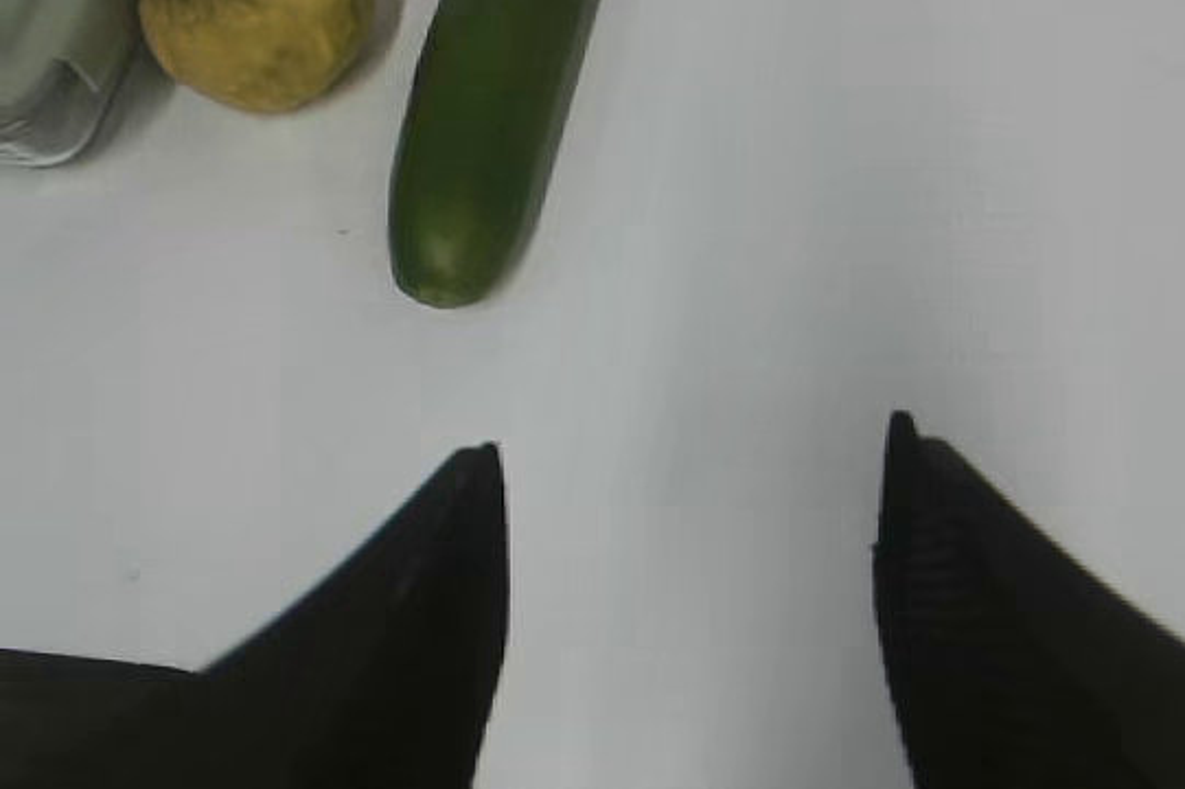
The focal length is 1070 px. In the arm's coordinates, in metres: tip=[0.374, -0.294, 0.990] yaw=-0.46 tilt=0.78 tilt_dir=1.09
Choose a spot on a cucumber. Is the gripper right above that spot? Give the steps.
Cucumber: pixel (509, 33)
Spot straight below the gripper: (663, 624)
Error right in the picture: about -0.053 m
Error up in the picture: about 0.187 m
Picture right, in the arm's axes = (cos(yaw), sin(yaw)) = (cos(-0.46), sin(-0.46)) = (0.896, -0.444)
Picture up, in the arm's axes = (-sin(yaw), cos(yaw)) = (0.444, 0.896)
Move = error right * picture right + error up * picture up = -0.053 * (0.896, -0.444) + 0.187 * (0.444, 0.896) = (0.036, 0.191) m
Target = tip + move = (0.374, -0.294) + (0.036, 0.191) = (0.410, -0.103) m
Distance to move = sqrt(0.036^2 + 0.191^2) = 0.194 m
Lined up (within 0.02 m)? 0.194 >= 0.02, so no
